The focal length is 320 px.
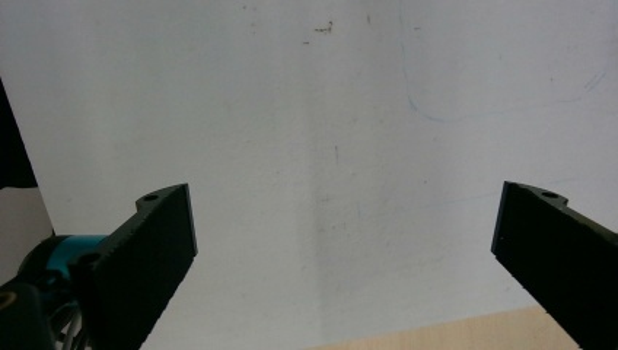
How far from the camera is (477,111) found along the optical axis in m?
0.26

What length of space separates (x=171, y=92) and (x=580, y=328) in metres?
0.26

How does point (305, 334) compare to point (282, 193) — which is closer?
point (282, 193)

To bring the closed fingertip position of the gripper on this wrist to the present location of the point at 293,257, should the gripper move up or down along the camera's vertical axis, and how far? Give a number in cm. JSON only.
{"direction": "down", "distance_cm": 6.6}

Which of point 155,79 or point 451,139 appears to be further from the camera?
point 451,139

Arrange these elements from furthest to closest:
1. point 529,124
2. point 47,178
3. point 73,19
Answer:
point 529,124 > point 47,178 > point 73,19

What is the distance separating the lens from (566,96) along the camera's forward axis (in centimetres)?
26.8

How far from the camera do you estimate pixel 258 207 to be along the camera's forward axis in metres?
0.27

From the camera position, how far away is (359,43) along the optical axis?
24.5cm

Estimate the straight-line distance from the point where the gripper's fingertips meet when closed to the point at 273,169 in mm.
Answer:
153

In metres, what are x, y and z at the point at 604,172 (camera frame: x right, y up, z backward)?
(0.267, 0.001, -0.285)

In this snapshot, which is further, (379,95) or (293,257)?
(293,257)

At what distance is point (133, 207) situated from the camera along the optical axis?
25.7cm

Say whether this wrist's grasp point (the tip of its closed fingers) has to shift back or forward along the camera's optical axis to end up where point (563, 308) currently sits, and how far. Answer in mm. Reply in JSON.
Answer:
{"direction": "back", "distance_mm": 36}

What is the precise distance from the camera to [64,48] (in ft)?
0.76

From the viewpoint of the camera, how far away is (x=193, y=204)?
26.2 centimetres

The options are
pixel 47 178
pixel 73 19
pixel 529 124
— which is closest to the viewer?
pixel 73 19

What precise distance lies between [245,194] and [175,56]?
0.390 feet

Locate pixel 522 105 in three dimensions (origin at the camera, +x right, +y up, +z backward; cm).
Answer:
(18.1, 5.8, -26.6)

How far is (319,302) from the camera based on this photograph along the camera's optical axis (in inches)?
11.34

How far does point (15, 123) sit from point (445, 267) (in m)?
0.38

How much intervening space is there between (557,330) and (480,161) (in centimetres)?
20.2

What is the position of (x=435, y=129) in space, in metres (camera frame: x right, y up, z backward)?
(0.106, 0.038, -0.265)

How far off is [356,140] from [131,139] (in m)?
0.18

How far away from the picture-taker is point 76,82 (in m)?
0.24

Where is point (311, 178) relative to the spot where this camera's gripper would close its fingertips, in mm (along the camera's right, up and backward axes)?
(-7, 3, -152)

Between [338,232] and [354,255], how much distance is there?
2.7cm
